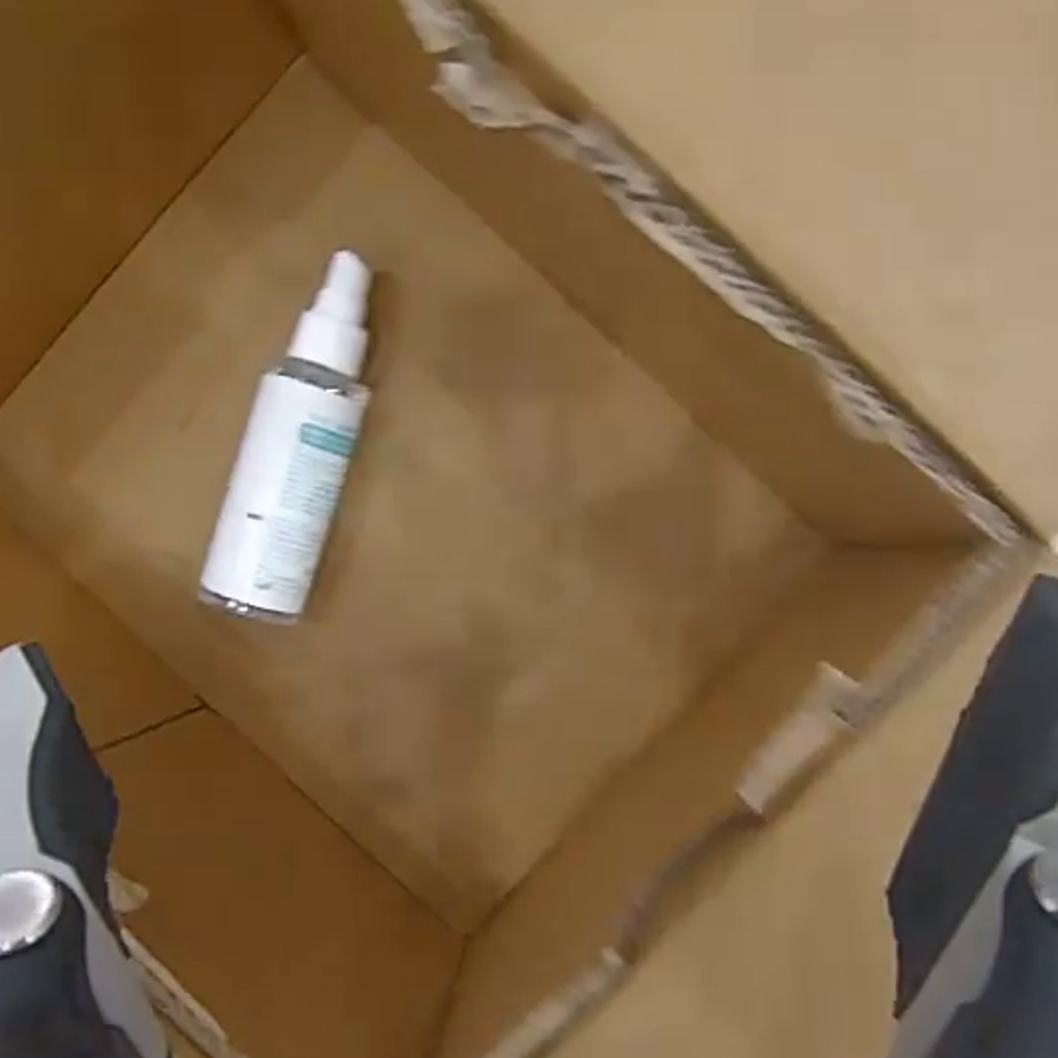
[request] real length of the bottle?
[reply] The estimated length of the bottle is 143 mm.
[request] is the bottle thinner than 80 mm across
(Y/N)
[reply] Y
